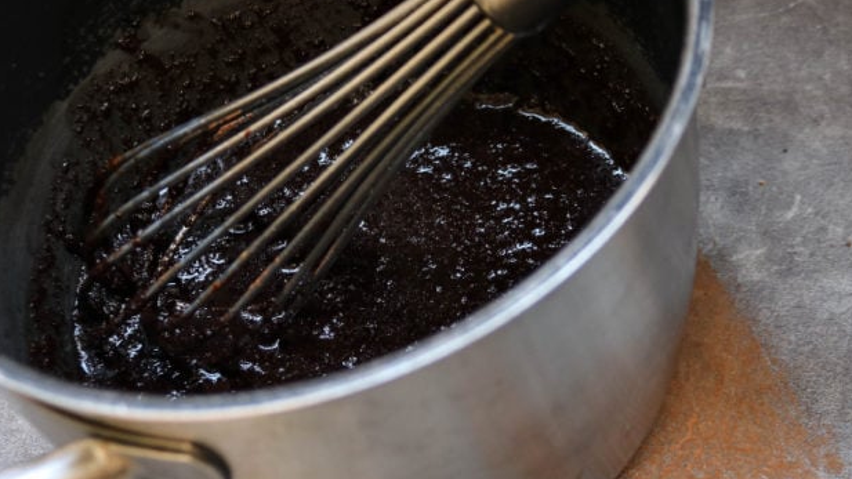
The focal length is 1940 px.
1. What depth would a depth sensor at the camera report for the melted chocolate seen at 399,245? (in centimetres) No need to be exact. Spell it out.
Forty-five centimetres.
